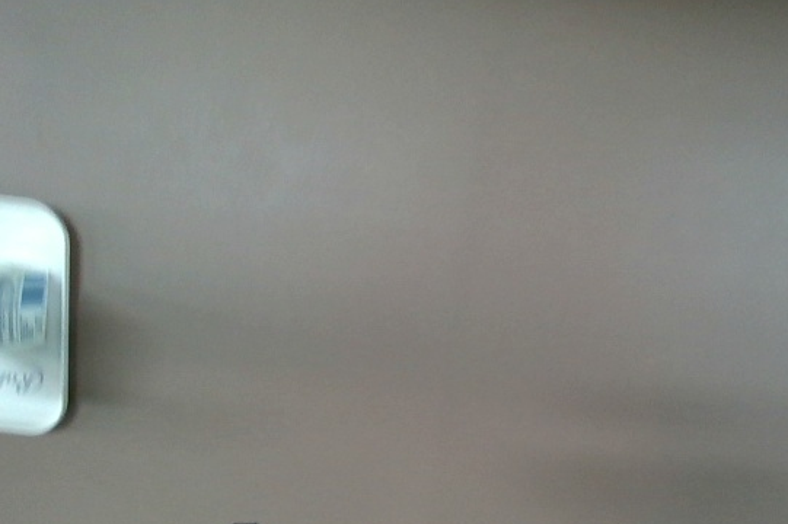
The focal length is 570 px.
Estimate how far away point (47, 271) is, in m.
0.52
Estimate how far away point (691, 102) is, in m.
0.49
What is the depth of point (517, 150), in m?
0.50
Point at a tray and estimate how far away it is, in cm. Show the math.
Location: (44, 406)
Opposite edges: (35, 201), (35, 434)
Size in pixels = 434 − 201 = 233 px
True size ≈ 22.3 cm
Distance = focal length × true size / size in pixels = 570 × 22.3 / 233 = 54.6 cm
